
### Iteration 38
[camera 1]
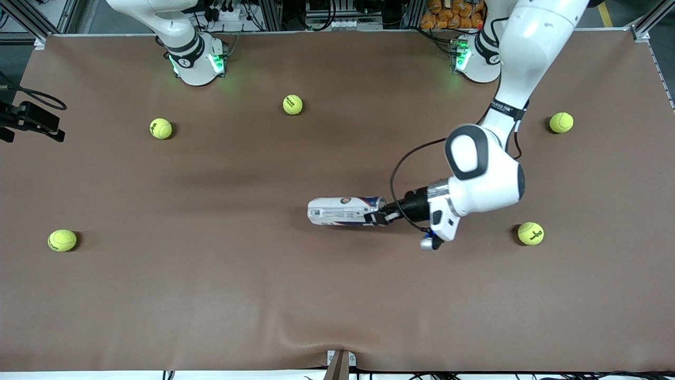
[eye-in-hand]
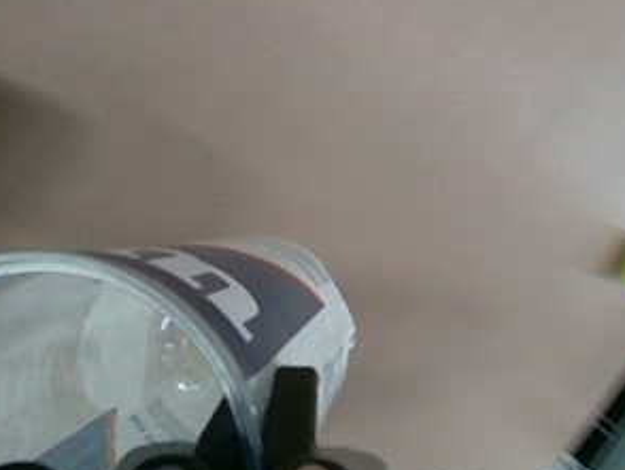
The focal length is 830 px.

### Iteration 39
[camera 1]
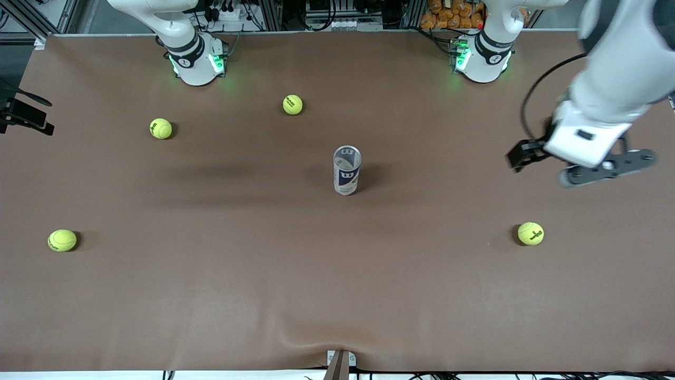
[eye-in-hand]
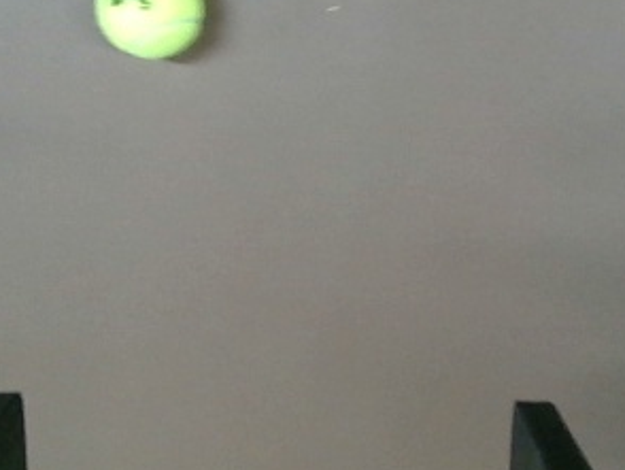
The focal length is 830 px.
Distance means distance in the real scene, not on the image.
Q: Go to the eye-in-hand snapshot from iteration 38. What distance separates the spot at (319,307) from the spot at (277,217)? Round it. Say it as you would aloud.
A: Thirty centimetres
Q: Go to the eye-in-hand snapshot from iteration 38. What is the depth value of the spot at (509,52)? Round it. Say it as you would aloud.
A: Fifty-seven centimetres
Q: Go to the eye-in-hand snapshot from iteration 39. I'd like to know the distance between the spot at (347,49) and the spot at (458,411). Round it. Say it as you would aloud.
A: Twenty-eight centimetres
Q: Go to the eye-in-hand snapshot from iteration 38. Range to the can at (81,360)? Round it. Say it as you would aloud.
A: Twenty-one centimetres
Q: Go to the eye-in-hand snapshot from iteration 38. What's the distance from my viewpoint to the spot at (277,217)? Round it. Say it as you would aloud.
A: Fifty-one centimetres
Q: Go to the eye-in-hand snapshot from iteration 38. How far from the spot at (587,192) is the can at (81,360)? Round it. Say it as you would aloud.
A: Seventy centimetres
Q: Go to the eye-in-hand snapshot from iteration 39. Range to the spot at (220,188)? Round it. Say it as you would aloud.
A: Sixty-one centimetres
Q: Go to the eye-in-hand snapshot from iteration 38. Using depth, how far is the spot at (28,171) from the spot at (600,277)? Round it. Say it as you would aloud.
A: Eighty centimetres
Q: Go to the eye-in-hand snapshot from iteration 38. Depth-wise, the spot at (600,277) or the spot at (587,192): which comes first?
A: The spot at (587,192)
